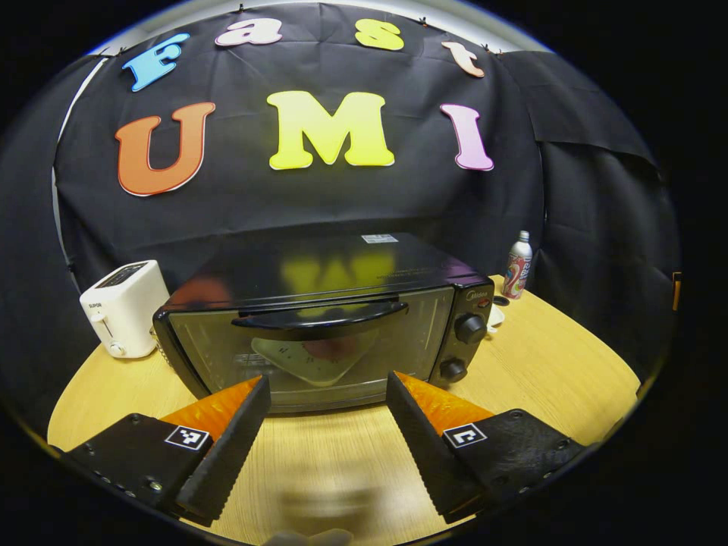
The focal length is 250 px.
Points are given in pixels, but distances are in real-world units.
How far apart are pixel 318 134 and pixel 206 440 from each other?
66.8cm

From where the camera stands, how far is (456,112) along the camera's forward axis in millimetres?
603

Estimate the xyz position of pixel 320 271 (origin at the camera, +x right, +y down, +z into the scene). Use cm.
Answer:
(-4.2, -0.2, 23.2)

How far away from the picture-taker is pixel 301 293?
7.28 inches

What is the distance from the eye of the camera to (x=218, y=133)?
42.6 centimetres

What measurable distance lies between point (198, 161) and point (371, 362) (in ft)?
2.013

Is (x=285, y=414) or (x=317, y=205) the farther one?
(x=317, y=205)

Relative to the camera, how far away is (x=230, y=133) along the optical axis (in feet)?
1.434

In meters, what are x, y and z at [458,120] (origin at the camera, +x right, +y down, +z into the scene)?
(0.339, -0.572, 0.614)

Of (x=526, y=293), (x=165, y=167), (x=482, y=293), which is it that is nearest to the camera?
(x=482, y=293)

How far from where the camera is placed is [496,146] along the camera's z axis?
2.199 feet

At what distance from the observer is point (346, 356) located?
210mm

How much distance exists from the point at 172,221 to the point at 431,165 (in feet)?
2.393

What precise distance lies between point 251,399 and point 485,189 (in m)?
0.875

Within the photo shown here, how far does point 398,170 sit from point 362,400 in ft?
2.041

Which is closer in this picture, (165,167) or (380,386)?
(380,386)

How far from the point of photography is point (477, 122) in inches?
24.60

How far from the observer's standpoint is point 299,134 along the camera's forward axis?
1.653 feet

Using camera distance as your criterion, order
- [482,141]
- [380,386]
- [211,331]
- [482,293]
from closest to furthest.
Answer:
[211,331] → [482,293] → [380,386] → [482,141]

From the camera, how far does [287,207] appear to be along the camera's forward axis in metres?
0.549

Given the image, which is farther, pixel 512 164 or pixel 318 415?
pixel 512 164

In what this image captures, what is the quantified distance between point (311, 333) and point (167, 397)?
0.294 metres

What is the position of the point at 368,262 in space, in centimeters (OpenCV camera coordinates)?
(0.5, -1.3, 25.6)
